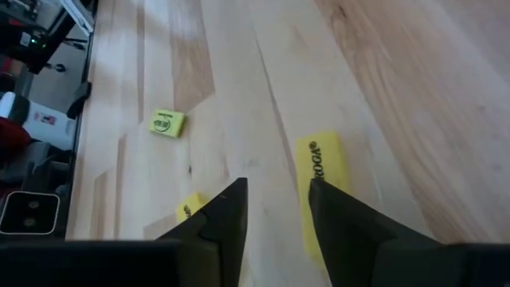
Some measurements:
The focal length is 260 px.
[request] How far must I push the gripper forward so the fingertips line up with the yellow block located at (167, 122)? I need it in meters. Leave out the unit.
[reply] 0.104
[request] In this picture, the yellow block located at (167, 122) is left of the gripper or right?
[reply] left
